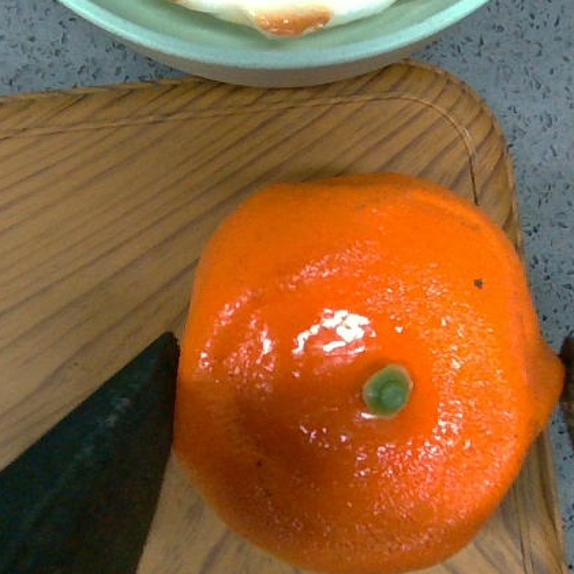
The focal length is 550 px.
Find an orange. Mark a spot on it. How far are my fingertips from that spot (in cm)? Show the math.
Where the fingertips would meet: at (366, 355), depth ≈ 10.2 cm
Orange: at (367, 372), depth ≈ 8.1 cm
Ahead = object depth − fingertip depth = 8.1 − 10.2 = -2.1 cm
Right of the fingertips ≈ -0.2 cm
Down from the fingertips ≈ -0.1 cm
Straight-line distance = √(ahead² + right² + down²) = √((-2.1)² + (-0.2)² + (-0.1)²) = 2.1 cm
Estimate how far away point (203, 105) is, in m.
0.144
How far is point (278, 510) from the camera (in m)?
0.084
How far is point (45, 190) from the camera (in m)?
0.140
